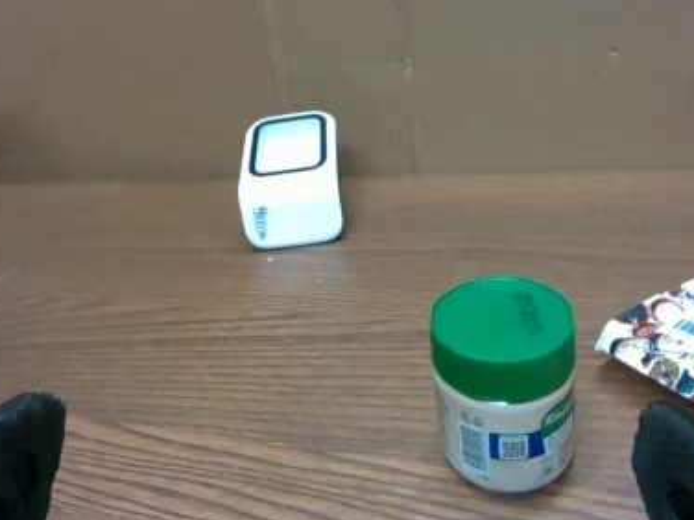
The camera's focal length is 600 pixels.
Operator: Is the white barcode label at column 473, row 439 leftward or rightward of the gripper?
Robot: right
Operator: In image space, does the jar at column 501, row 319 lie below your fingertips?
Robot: no
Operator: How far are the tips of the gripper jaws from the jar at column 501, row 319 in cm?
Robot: 19.2
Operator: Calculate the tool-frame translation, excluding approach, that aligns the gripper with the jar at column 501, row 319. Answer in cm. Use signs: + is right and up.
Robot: 6.8, -8.9
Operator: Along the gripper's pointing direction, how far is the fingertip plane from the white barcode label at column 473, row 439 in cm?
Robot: 13.3
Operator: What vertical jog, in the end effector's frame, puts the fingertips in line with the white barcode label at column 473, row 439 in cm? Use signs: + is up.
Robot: -13.9
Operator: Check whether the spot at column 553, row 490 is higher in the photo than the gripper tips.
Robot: no
